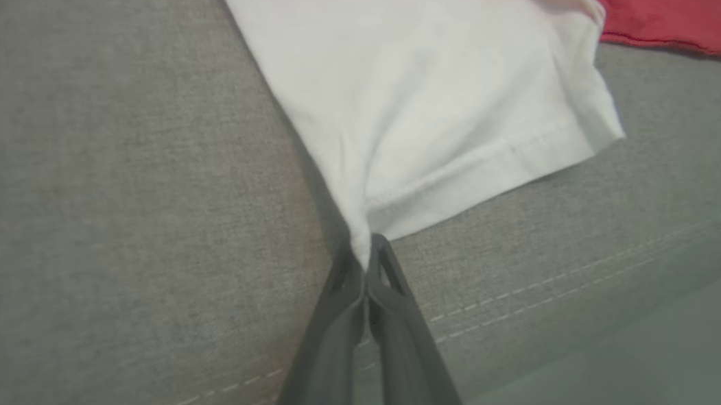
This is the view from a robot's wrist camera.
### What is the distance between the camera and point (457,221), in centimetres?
~10.9 cm

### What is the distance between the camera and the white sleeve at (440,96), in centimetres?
~11.0 cm

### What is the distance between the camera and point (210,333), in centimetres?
~8.2 cm

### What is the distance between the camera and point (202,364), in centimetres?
~8.1 cm

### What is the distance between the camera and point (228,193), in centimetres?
~9.0 cm

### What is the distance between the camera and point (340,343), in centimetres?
~6.7 cm

